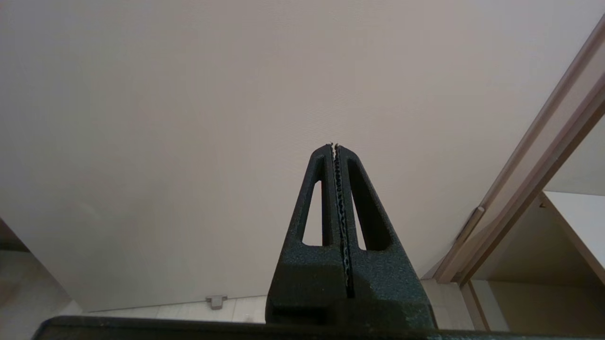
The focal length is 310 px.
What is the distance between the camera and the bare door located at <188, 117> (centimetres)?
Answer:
38.1 cm.
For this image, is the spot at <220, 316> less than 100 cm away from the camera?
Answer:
Yes.
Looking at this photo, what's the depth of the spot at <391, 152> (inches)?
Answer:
18.2 in.
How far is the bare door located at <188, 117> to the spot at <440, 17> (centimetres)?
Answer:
31.1 cm.
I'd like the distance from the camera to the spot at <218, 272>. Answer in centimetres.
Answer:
66.3 cm.
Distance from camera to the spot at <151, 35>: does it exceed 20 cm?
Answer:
Yes.
